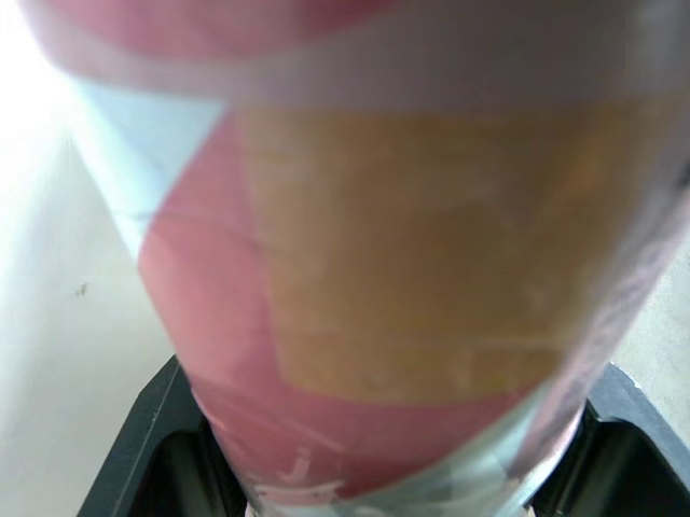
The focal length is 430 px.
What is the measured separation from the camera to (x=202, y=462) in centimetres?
6.6

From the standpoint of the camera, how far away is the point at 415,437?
4.6cm

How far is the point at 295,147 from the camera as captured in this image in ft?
0.155

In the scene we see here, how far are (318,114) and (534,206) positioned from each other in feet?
0.087

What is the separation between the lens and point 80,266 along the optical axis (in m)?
0.136

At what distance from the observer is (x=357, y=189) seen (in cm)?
4.5

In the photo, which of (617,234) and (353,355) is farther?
(617,234)

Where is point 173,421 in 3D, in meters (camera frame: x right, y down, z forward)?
(-0.026, 0.025, 0.064)

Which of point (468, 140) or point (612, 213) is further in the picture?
point (612, 213)

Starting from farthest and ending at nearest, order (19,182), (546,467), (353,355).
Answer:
(19,182) → (546,467) → (353,355)

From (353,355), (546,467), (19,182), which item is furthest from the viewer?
(19,182)

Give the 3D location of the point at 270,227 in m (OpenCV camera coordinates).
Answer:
(-0.008, -0.003, 0.046)

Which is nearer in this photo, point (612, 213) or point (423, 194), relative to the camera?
point (423, 194)

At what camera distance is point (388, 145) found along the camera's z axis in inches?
1.80

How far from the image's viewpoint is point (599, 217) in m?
0.062

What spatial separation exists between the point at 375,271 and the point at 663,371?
11.2cm

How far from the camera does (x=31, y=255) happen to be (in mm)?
138

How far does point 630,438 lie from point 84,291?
14.4 centimetres

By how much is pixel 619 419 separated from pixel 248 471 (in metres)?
0.055

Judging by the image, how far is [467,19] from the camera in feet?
0.153

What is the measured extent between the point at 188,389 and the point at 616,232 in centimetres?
7.5

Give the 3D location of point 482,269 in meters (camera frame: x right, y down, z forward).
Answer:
(0.015, 0.001, 0.045)

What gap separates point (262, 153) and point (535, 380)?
0.041 m
